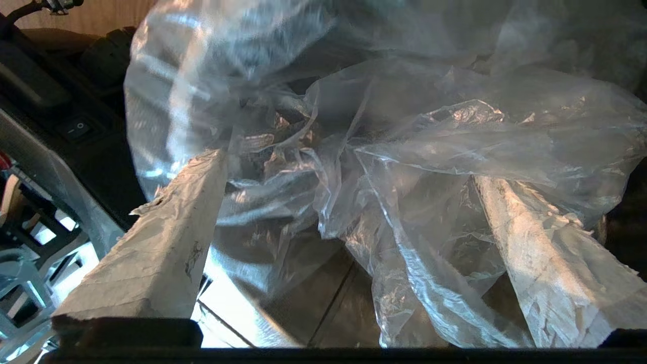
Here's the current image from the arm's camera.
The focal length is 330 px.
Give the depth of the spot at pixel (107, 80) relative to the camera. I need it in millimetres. 404 mm
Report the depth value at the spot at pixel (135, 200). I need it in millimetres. 376 mm
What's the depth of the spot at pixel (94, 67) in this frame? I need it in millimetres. 404 mm
